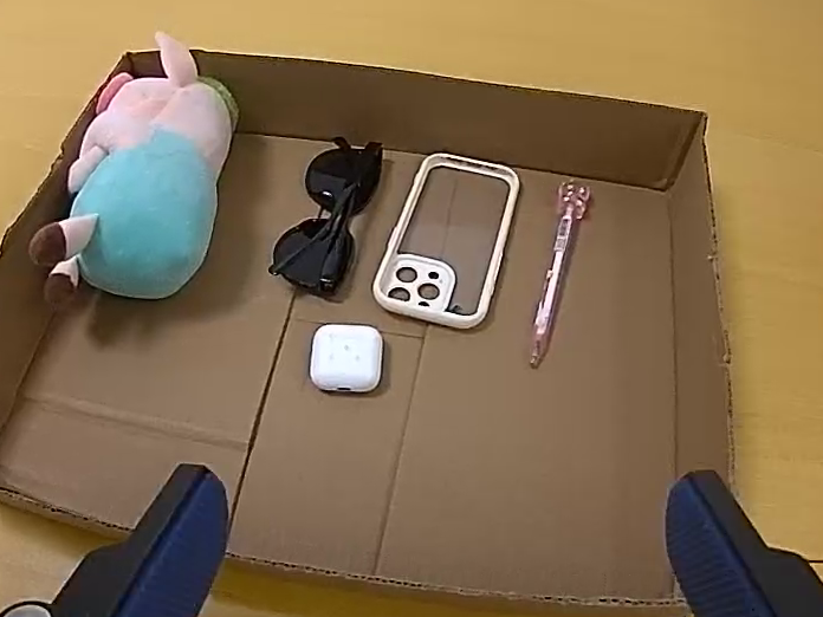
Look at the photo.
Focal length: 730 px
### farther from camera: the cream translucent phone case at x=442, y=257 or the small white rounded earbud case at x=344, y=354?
The cream translucent phone case.

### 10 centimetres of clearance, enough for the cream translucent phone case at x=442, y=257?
Yep.

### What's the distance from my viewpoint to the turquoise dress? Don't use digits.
Forty-one centimetres.

